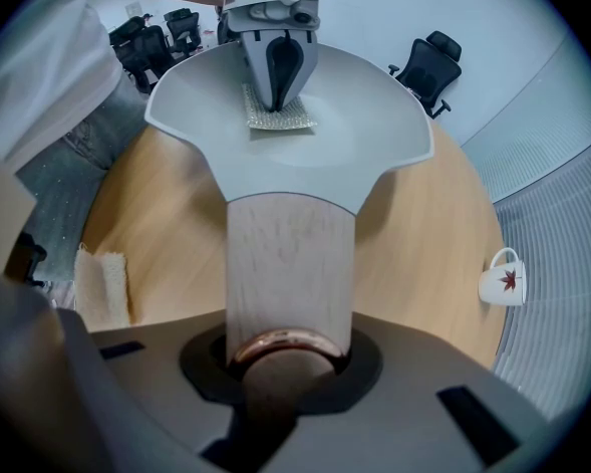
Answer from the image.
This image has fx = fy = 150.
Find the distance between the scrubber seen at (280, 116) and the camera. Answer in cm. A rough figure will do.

It's roughly 16 centimeters from the lens.

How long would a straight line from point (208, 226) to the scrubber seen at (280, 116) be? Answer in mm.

The distance is about 164 millimeters.

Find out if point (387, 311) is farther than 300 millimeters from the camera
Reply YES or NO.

NO.

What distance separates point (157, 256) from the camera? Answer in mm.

The depth is 135 millimeters.

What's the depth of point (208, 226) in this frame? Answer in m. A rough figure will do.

0.15 meters, roughly.

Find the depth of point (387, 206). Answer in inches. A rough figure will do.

I'd say 7 inches.

